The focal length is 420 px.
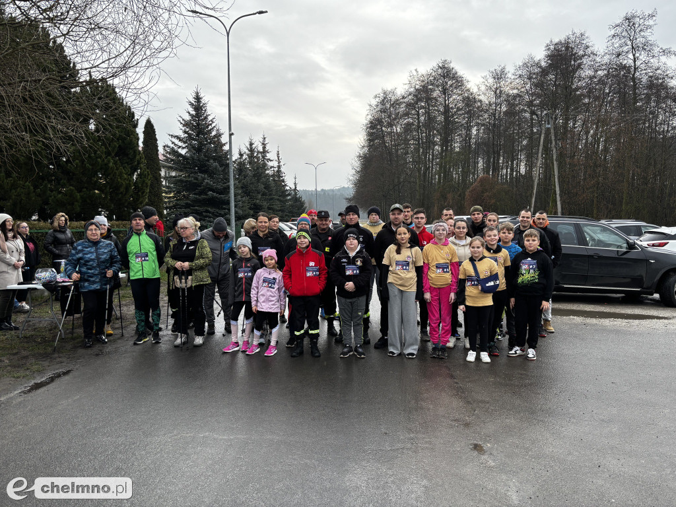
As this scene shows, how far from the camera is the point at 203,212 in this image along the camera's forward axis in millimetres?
22984

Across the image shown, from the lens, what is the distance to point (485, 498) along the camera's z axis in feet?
9.21

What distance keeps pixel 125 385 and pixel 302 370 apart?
208 centimetres

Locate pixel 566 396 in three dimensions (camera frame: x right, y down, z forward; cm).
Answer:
(247, 155, 453)

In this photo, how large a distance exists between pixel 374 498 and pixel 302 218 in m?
5.42

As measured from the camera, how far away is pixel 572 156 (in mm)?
27750

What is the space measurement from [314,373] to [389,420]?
155cm

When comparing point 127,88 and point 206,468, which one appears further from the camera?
point 127,88

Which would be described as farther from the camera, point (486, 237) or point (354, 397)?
point (486, 237)

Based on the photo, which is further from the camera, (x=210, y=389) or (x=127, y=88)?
(x=127, y=88)

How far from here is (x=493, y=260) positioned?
592cm

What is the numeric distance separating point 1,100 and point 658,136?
3321 cm

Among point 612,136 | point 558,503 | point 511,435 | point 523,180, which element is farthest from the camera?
point 523,180

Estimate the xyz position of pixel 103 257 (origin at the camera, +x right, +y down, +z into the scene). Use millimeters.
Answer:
(-3706, 58, 6633)

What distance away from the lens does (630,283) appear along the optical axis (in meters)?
9.62

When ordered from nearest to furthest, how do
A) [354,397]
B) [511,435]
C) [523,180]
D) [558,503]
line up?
[558,503], [511,435], [354,397], [523,180]

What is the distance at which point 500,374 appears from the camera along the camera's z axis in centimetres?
522

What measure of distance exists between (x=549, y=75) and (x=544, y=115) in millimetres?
4680

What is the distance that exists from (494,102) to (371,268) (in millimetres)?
36468

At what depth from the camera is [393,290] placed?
19.8ft

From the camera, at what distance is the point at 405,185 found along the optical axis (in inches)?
1655

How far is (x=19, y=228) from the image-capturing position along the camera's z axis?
889cm

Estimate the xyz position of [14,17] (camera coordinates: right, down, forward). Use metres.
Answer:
(-4.09, -2.98, 5.29)
